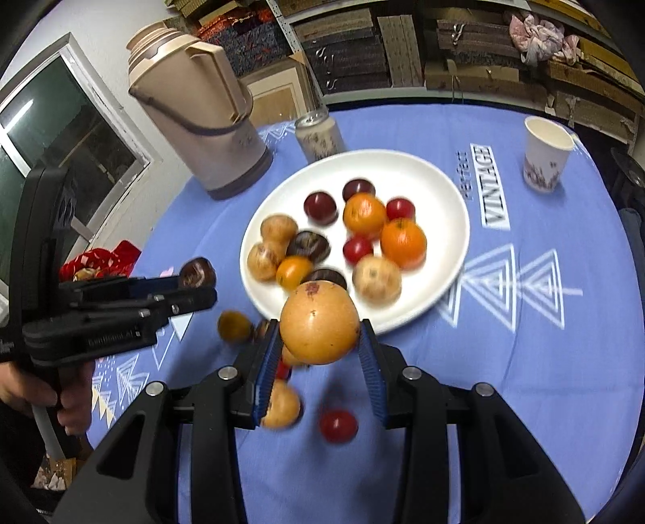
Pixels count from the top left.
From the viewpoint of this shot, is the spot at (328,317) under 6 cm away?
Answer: nope
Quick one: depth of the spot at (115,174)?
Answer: 97.1 cm
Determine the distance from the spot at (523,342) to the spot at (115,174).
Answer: 165.3 cm
